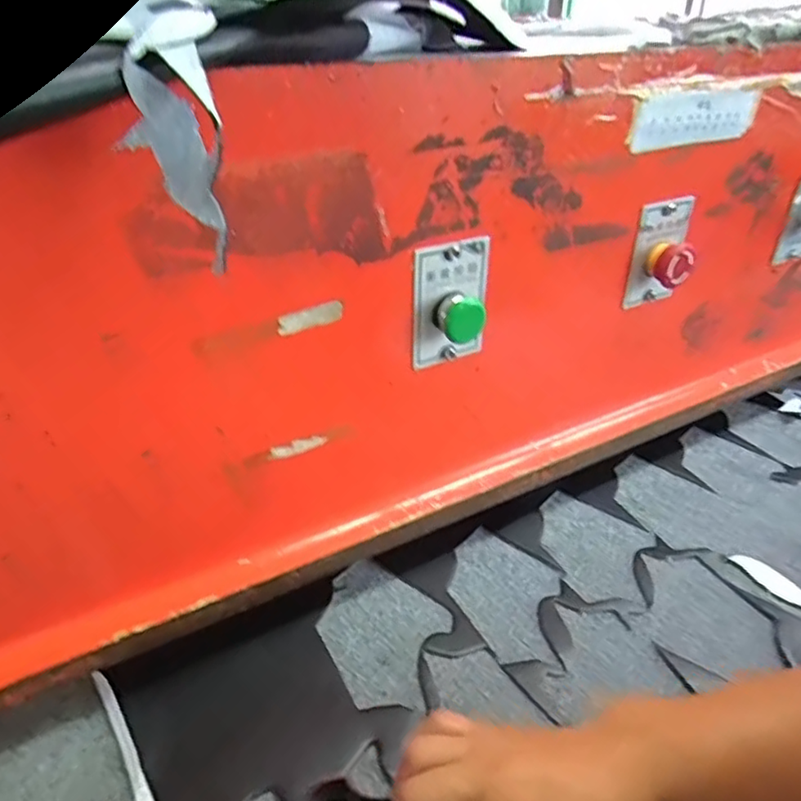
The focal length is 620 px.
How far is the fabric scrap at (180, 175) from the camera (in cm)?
25.6
